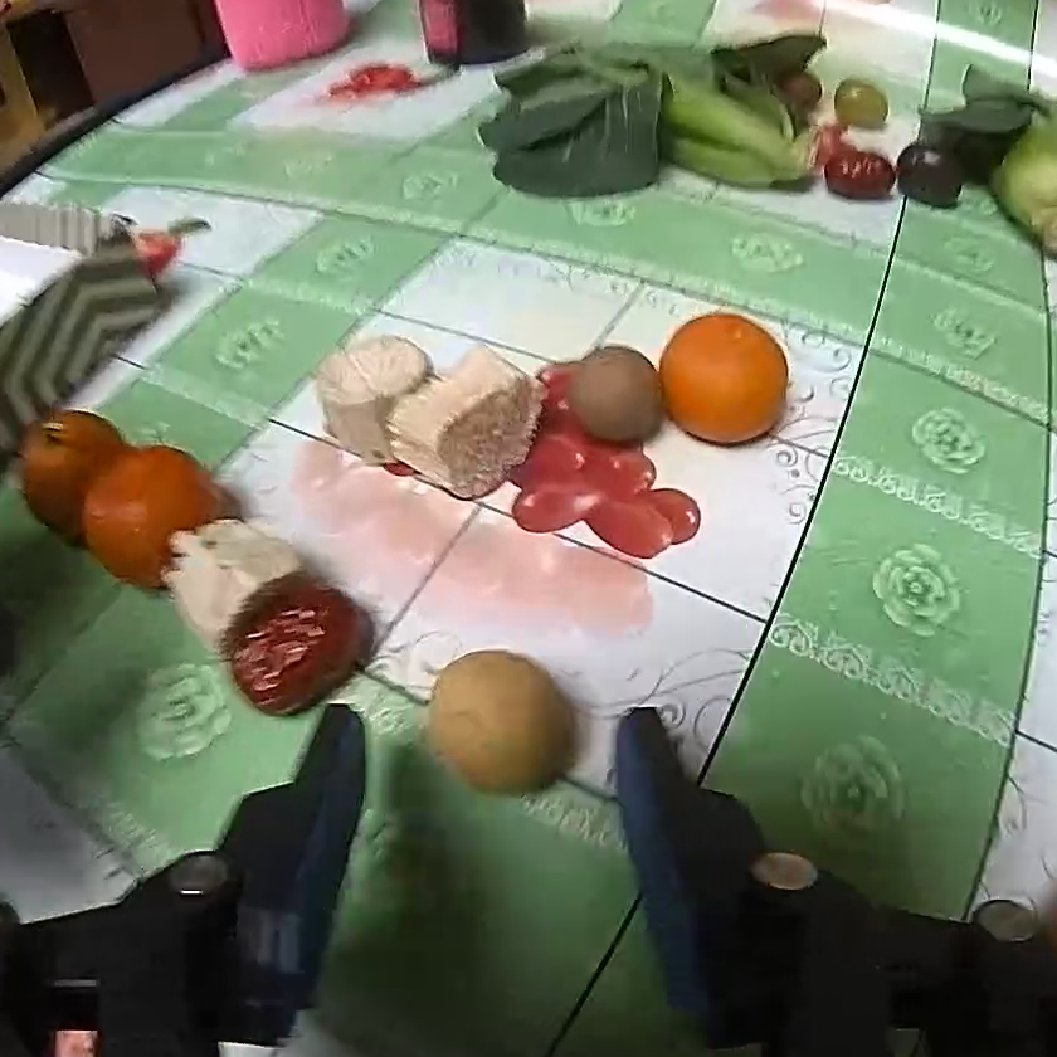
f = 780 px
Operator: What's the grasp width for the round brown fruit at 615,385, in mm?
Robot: ~21 mm
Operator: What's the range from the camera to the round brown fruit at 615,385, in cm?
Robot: ~16.6 cm
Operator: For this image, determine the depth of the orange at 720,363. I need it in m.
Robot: ~0.163 m
